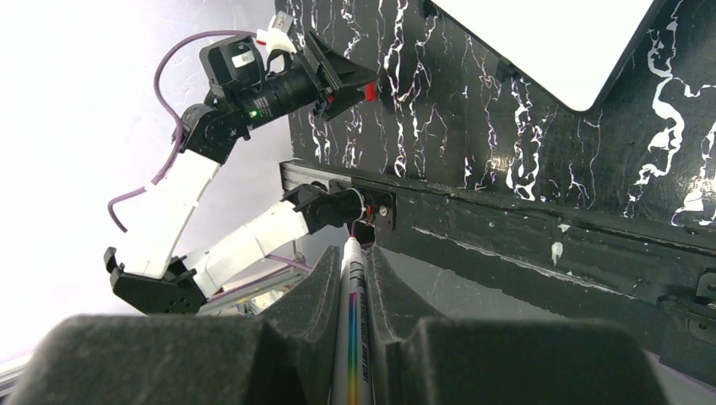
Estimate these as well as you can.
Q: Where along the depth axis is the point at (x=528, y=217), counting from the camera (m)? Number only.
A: 0.455
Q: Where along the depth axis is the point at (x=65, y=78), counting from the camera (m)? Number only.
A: 0.650
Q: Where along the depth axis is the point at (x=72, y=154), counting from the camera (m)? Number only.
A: 0.677
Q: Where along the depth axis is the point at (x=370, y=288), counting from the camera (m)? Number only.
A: 0.099
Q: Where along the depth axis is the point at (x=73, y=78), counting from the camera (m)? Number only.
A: 0.656
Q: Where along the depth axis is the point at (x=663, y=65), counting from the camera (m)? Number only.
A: 0.321
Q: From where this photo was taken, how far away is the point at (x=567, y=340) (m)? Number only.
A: 0.033
